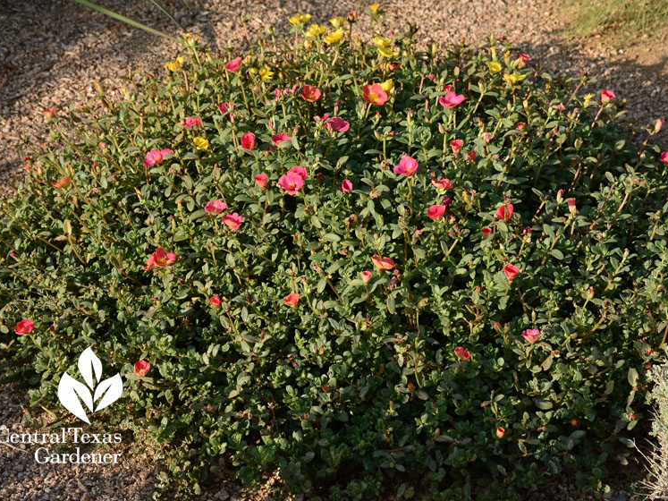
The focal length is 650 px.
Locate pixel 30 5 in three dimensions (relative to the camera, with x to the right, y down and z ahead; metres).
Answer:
(-2.43, -1.96, 5.17)

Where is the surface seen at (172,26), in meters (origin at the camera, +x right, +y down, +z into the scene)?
(-1.27, -1.76, 5.08)

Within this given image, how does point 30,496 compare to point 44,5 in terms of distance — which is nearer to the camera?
point 30,496

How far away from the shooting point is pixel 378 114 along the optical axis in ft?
10.4

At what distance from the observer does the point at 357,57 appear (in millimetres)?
3760

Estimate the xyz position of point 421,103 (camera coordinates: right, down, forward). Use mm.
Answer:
(478, -802, 3524)

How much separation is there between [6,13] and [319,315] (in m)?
4.07

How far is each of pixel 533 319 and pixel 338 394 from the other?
32.2 inches

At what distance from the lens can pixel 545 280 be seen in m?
2.72

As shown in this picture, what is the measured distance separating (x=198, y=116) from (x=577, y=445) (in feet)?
7.60

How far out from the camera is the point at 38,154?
3.51 meters

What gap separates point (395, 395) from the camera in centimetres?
254

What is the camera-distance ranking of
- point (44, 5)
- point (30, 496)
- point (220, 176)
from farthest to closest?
point (44, 5), point (220, 176), point (30, 496)

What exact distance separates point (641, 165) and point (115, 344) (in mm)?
2904

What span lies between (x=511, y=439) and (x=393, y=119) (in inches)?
65.8

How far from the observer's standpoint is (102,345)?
2.69m

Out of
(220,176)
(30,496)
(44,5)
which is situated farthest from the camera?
(44,5)

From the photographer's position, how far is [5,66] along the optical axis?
15.1 feet

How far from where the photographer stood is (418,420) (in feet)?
7.96

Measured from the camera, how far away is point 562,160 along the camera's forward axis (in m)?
3.17

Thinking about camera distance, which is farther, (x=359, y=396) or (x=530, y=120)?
(x=530, y=120)

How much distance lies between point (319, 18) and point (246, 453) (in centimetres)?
371
